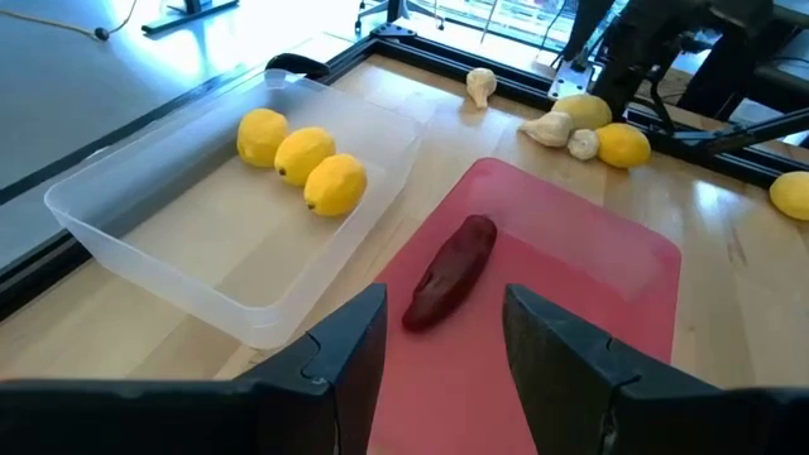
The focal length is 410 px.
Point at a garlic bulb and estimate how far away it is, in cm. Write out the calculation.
Pixel: (482, 81)
Opposite edges: (481, 68), (481, 108)
Size in pixels = 108 - 68 = 40 px
True size: about 5.6 cm
Distance from the camera = focal length * true size / size in pixels = 410 * 5.6 / 40 = 57.4 cm
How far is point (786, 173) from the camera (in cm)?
51.4
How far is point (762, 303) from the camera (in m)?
0.39
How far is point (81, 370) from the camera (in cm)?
26.0
